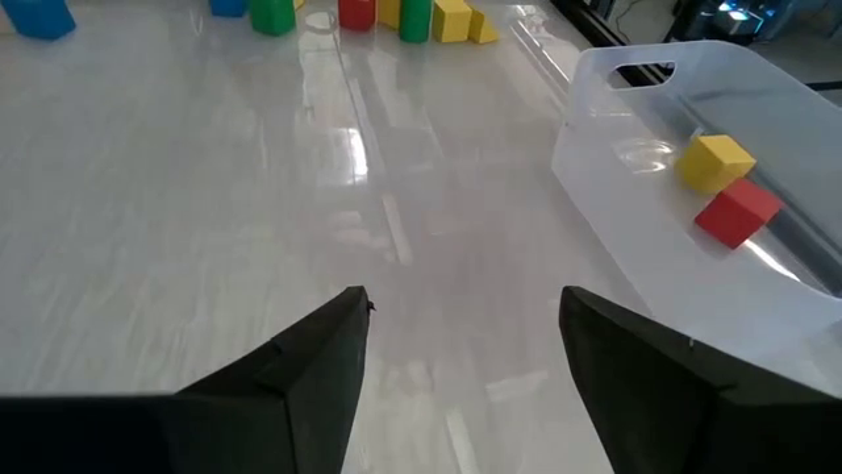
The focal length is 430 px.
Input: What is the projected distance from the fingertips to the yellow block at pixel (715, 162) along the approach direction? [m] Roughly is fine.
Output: 0.20 m in the pointing direction.
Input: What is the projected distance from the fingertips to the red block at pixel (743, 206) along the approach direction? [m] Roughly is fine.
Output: 0.16 m in the pointing direction.
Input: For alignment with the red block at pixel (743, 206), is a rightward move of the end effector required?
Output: Yes.
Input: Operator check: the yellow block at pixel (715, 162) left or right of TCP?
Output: Right for the yellow block at pixel (715, 162).
